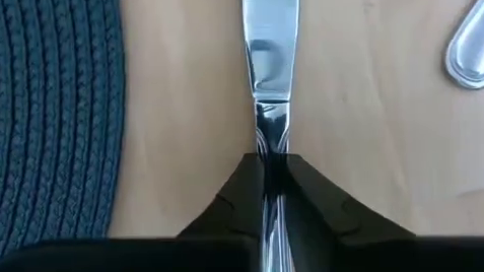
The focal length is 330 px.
(1) Lateral offset, tool tip to the cutlery handle at x=479, y=44?
(A) right 72 mm
(B) left 72 mm
Solution: A
(2) I'd like to know the vertical offset, gripper frame, from my fingers' line to the cutlery handle at x=479, y=44.
(A) down 38 mm
(B) up 38 mm
Solution: B
(3) If the gripper moves 34 mm in the direction it points, is it still short of the cutlery handle at x=479, y=44, or not?
(A) No
(B) Yes
Solution: A
